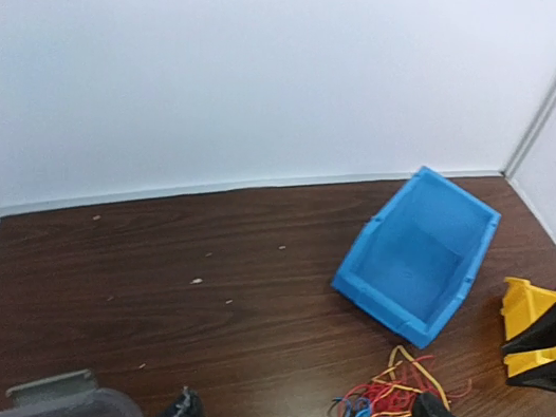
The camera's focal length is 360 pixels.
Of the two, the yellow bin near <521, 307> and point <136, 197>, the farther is point <136, 197>.
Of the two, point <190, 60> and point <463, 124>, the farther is point <463, 124>.
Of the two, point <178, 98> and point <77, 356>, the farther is point <178, 98>.
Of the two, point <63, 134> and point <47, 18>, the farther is point <63, 134>.
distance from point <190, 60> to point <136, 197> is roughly 24.9 centimetres
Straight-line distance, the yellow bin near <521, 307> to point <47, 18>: 78.0 centimetres.
